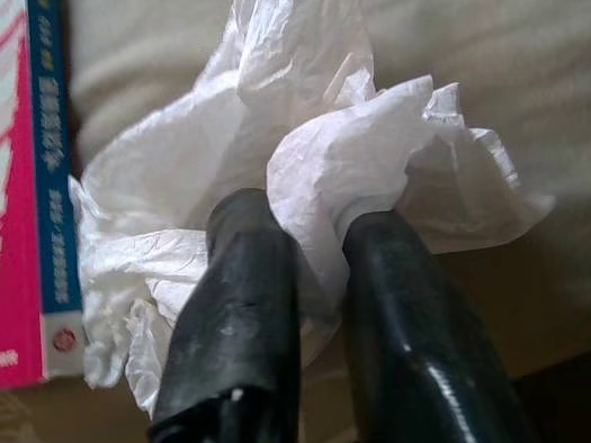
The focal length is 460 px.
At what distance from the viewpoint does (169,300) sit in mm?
119

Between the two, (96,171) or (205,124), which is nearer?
(205,124)

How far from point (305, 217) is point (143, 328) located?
7.0cm

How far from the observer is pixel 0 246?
0.446 ft

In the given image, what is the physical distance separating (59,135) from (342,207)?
0.107m

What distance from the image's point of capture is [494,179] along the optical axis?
102 mm

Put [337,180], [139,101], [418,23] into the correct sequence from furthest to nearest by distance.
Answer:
[139,101] → [418,23] → [337,180]

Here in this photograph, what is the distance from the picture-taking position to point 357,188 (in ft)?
0.272

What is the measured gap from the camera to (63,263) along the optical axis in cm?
13.3

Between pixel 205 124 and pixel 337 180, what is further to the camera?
pixel 205 124

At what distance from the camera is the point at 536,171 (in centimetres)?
9.8

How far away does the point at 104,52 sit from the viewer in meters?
0.145

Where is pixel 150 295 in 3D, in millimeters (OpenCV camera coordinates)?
(-40, 21, 128)

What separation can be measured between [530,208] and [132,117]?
4.25 inches

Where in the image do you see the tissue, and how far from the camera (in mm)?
(318, 186), 80 mm

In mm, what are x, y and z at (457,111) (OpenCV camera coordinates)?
(37, -25, 101)

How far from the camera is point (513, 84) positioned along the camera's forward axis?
0.328 feet
